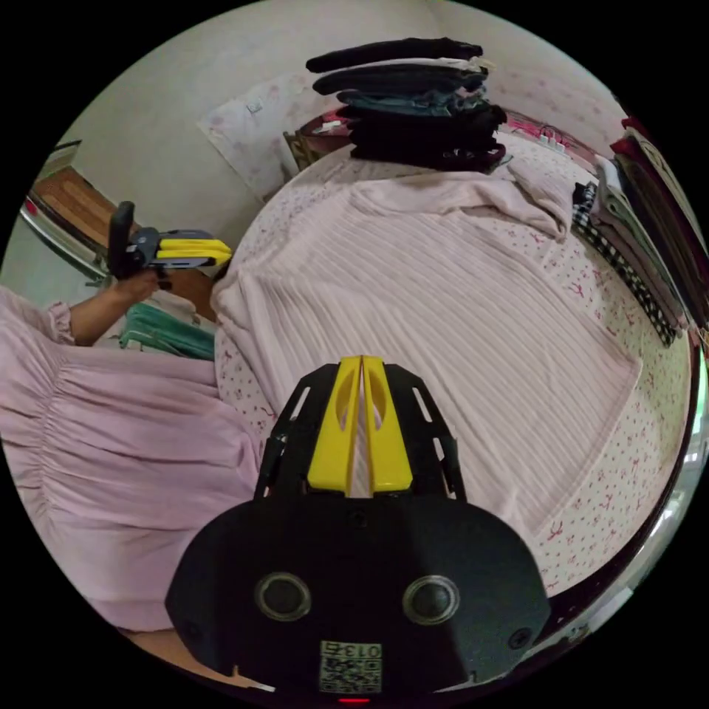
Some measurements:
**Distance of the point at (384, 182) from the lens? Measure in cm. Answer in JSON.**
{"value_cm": 39.0}

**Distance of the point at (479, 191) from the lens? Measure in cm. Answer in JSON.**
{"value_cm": 26.8}

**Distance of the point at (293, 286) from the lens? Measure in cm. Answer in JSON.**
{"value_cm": 35.7}

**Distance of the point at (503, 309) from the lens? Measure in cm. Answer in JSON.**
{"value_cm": 23.7}

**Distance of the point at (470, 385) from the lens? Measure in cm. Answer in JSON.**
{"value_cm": 22.6}

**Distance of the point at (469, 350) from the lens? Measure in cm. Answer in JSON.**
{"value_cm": 23.7}

